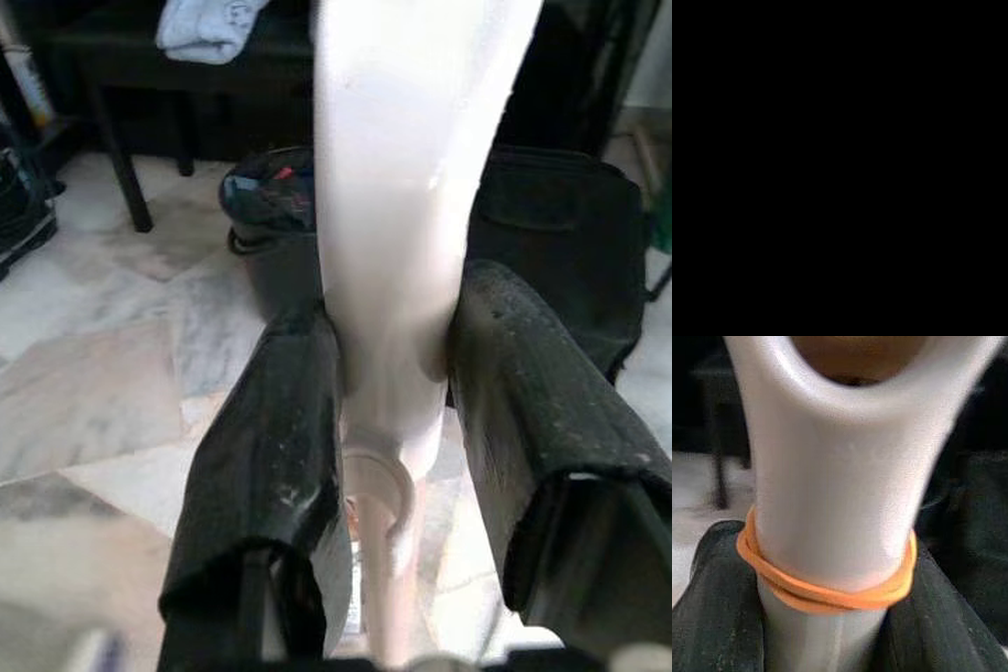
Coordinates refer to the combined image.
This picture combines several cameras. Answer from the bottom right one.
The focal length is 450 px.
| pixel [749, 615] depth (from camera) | 0.06m |
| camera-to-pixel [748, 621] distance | 0.06m |
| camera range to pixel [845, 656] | 0.07m |
